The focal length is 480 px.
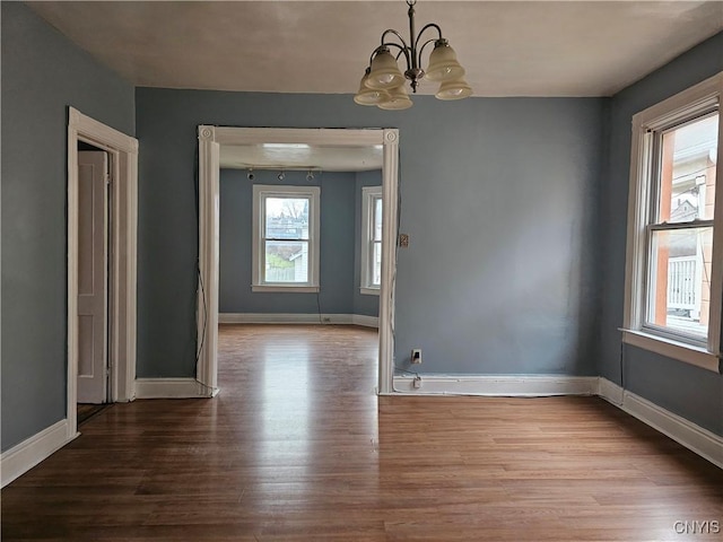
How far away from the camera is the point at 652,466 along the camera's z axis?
277cm

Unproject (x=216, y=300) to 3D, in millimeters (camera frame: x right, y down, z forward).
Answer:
(-1226, 253, 4043)

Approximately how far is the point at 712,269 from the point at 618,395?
137 cm

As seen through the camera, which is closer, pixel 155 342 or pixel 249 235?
pixel 155 342

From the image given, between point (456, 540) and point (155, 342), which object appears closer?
point (456, 540)

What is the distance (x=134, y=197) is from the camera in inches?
151

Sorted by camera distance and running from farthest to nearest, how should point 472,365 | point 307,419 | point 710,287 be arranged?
point 472,365 > point 307,419 > point 710,287

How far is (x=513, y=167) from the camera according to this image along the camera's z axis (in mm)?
4062

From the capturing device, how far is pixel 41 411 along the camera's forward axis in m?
2.80

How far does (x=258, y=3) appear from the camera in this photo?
8.36 feet

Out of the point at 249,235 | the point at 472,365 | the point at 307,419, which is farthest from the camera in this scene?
the point at 249,235

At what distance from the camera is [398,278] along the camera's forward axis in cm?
407

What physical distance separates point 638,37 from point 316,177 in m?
5.65

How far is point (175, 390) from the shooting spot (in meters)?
3.98

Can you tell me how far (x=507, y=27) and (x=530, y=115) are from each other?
54.1 inches

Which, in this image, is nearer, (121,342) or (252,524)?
(252,524)

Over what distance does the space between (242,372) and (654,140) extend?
4108mm

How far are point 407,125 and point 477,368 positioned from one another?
2.15 metres

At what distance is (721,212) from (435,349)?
7.26 feet

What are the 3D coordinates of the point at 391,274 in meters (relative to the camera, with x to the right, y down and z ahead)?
(0.25, 0.03, 4.05)

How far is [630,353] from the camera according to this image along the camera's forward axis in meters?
3.71

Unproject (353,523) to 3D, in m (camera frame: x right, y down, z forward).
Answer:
(-0.04, 1.14, 2.17)

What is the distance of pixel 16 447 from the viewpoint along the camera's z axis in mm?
2586
